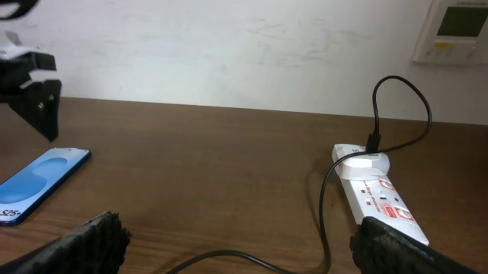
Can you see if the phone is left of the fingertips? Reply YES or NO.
YES
